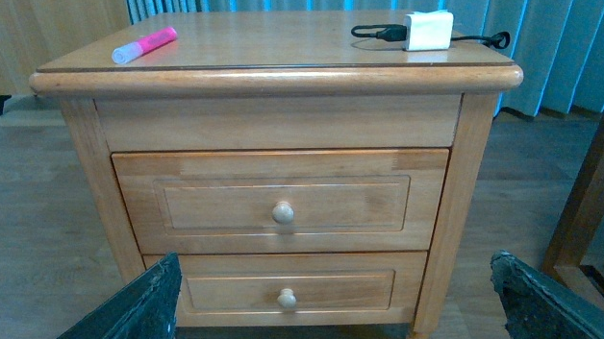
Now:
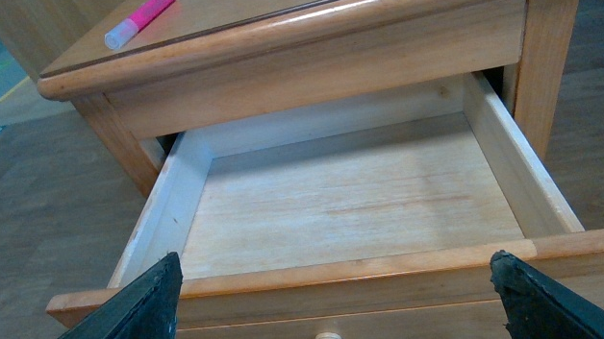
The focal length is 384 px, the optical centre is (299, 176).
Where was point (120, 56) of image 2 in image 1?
[125, 70]
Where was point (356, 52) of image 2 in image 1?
[330, 111]
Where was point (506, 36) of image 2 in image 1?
[444, 124]
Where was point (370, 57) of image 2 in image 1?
[340, 118]
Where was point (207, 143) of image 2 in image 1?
hidden
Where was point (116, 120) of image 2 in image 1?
[97, 127]
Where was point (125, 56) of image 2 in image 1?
[129, 71]
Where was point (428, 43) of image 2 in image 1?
[387, 117]
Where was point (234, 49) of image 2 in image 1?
[231, 86]
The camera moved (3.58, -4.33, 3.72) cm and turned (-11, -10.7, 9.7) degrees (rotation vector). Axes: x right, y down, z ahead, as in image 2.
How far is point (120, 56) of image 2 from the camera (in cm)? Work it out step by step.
In image 1: (125, 70)
Lens distortion: small
Corrected for the turn = (125, 70) rotated by (11, 10.7, -9.7) degrees = (176, 22)
Parallax in x = 176 - 120 = 56 px
Pixels from centre = 176 - 299 = -123 px
Depth = (focal length * move right - pixels from centre * move ahead) / parallax = (384 * 3.58 - (-123) * 3.72) / 56 = (1374.72 - (-457.56)) / 56 = 1832.28 / 56 = 32.7 cm
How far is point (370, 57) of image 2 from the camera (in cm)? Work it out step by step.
In image 1: (340, 118)
Lens distortion: small
Corrected for the turn = (340, 118) rotated by (11, 10.7, -9.7) degrees = (401, 23)
Parallax in y = 23 - 57 = -34 px
Pixels from centre = 23 - 176 = -153 px
Depth = (focal length * move down - pixels from centre * move ahead) / parallax = (384 * (-4.33) - (-153) * 3.72) / (-34) = (-1662.72 - (-569.16)) / (-34) = -1093.56 / (-34) = 32.2 cm
